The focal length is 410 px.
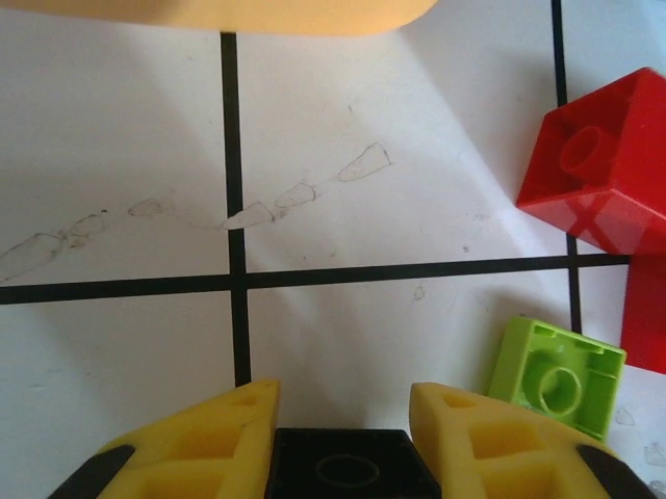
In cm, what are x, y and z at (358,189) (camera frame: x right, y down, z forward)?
(0.7, -1.7, 10.9)

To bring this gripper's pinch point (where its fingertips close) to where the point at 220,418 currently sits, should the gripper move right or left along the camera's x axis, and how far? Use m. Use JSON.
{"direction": "left", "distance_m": 0.021}

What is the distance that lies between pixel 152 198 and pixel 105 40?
1.52 inches

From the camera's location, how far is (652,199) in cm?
9.4

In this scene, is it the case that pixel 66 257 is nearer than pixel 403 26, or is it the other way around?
pixel 66 257

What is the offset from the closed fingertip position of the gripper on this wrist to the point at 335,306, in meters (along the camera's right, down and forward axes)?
(0.000, -0.020, 0.013)

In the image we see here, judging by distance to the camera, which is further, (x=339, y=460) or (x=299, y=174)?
(x=299, y=174)

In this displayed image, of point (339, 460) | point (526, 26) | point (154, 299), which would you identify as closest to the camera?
point (339, 460)

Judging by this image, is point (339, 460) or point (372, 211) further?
point (372, 211)

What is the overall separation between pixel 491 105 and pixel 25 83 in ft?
0.391

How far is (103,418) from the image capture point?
9.3 cm

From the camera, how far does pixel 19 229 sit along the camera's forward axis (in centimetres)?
9.1

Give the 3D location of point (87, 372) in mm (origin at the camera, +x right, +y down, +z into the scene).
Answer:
(-55, 28, 93)

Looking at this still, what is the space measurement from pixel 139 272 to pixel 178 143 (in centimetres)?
3.2

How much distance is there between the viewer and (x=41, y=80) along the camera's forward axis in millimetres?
92

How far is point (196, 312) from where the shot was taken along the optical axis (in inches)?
3.90

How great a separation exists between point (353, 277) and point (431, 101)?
0.178 ft

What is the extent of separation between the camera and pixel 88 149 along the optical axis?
9.4 centimetres

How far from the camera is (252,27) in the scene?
98 millimetres

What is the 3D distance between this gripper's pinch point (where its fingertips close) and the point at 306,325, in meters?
0.021

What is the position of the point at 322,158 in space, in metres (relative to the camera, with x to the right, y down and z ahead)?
(-0.002, -0.024, 0.107)

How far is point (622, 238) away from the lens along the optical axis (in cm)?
11.4

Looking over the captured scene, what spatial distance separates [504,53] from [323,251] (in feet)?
0.265

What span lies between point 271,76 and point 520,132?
2.93 inches

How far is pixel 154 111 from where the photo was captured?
3.85 inches

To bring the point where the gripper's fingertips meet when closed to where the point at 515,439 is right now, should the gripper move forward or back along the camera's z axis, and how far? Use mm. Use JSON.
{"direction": "back", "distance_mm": 24}

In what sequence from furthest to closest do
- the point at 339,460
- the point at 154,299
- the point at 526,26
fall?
the point at 526,26
the point at 154,299
the point at 339,460
